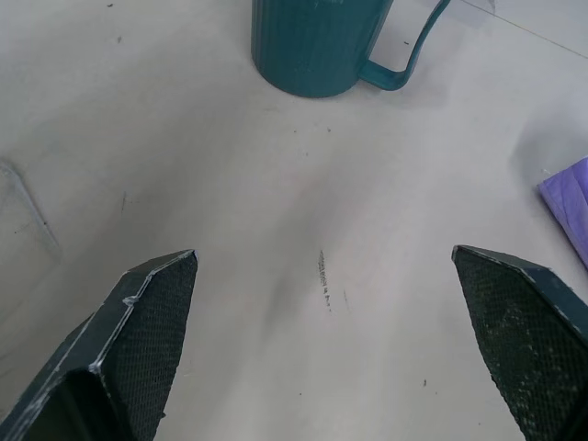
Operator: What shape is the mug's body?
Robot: Roughly cylindrical
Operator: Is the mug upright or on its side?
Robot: Upright
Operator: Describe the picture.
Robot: A teal mug stands on a scuffed whitish surface, with part of a purple item at the right edge, a clear object at the left edge, and two dark gripper fingers in the foreground.
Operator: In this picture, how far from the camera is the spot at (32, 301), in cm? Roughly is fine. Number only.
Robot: 15
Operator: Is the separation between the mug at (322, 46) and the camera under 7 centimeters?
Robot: nope
